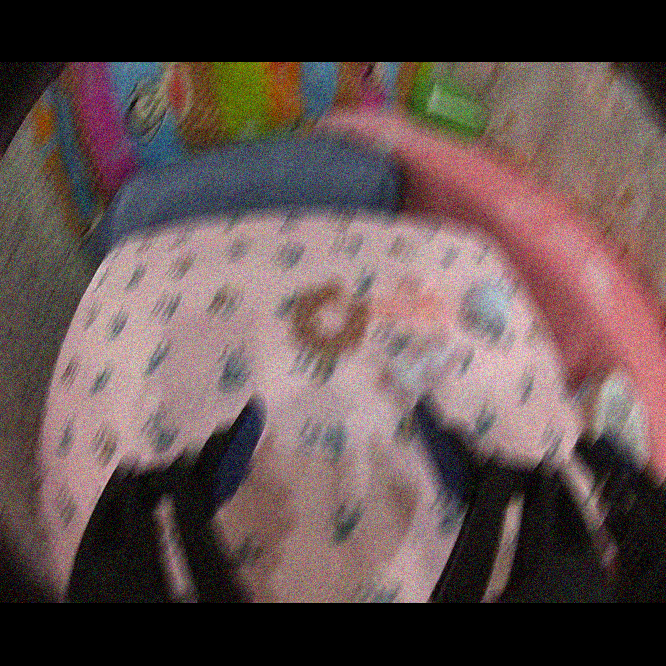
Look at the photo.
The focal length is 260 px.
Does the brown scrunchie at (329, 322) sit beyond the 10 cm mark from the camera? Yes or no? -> Yes.
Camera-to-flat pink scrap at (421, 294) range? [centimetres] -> 24.1
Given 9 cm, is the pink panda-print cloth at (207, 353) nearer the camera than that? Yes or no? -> No.
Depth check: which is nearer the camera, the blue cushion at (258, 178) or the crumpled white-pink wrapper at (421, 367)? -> crumpled white-pink wrapper
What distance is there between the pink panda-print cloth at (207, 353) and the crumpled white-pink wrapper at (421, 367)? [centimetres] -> 18.3
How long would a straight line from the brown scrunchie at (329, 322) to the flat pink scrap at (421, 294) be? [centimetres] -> 9.4
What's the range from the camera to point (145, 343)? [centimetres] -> 20.6
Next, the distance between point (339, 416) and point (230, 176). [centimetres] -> 50.3
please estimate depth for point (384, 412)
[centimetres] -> 19.8
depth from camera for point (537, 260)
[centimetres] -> 35.2
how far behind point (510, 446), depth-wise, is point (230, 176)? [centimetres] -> 23.5
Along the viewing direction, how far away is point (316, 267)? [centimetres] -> 27.7
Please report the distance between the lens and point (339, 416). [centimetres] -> 19.3
